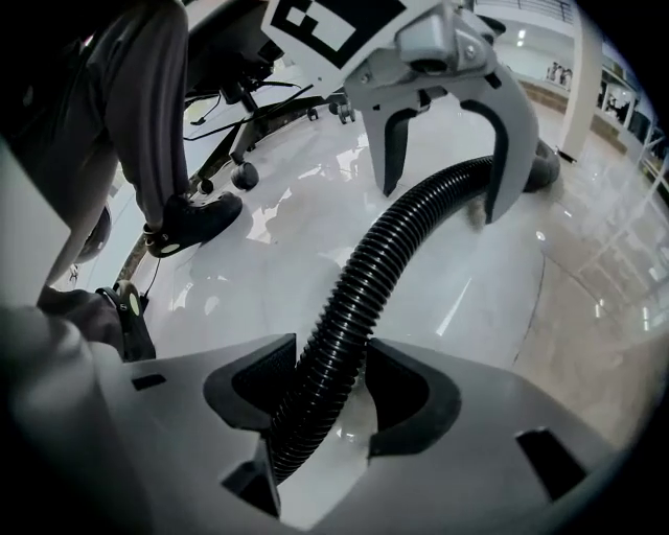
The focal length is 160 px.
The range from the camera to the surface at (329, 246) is 17.7 cm.
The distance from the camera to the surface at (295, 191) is 27.1 cm.
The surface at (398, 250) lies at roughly 11.0 cm from the camera.
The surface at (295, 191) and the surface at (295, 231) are 10.8 cm apart.
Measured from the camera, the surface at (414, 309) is 11.4 cm away.
